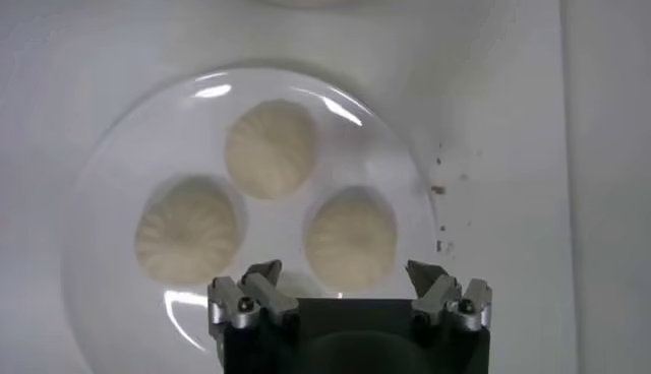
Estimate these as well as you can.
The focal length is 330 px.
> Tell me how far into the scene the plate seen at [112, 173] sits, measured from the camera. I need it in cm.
27.3 cm
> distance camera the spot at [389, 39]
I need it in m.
0.319 m
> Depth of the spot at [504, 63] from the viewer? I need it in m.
0.333 m
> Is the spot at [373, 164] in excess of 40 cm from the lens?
No
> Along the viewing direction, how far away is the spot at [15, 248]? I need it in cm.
27.3 cm
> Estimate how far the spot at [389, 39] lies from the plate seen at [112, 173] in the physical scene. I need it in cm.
27.4 cm
